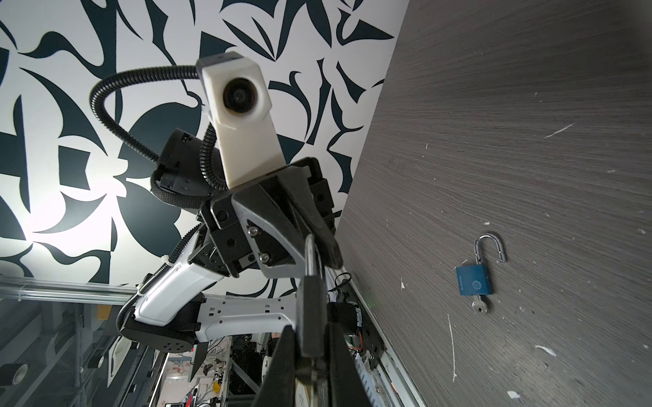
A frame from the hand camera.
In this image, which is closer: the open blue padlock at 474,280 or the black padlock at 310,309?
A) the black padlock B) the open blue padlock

A

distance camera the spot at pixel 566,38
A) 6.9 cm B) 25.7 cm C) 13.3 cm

B

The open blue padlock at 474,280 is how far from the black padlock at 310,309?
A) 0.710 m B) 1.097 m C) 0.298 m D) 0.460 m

C

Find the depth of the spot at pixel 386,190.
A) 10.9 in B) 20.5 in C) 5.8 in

B

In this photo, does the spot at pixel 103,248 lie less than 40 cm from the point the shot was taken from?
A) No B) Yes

A

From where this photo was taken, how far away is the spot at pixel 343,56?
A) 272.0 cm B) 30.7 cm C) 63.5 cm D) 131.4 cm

C

